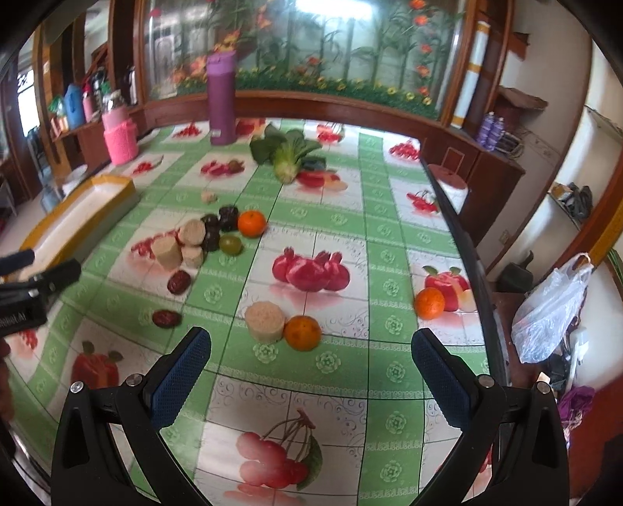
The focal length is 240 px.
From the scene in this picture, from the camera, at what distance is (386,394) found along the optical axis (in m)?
0.184

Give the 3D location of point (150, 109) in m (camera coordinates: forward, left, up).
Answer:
(0.999, 0.963, 0.910)

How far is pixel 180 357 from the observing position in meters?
0.079

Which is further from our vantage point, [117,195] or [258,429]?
[117,195]

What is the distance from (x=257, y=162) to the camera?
40.9 cm

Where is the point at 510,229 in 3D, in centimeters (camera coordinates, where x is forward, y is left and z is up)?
(110.9, -126.8, 19.4)

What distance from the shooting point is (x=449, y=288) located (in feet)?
0.899

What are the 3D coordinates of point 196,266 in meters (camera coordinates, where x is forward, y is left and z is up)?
(0.252, 0.129, -0.008)

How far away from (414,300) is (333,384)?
0.136 meters

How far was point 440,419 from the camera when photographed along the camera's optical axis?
0.544 feet

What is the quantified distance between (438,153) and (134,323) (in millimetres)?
1471

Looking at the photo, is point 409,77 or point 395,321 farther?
point 409,77

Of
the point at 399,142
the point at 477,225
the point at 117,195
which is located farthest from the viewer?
the point at 477,225

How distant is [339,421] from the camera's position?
0.167m

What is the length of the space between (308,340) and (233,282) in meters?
0.107

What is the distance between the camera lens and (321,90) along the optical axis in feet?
3.312

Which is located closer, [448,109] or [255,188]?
[255,188]

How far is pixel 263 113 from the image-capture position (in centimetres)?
108.0

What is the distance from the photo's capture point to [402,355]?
213mm

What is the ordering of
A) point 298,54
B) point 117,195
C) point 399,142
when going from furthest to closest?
1. point 298,54
2. point 399,142
3. point 117,195

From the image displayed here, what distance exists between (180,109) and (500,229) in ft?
6.935

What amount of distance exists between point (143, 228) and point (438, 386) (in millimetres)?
373

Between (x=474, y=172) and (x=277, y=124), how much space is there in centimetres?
112.8
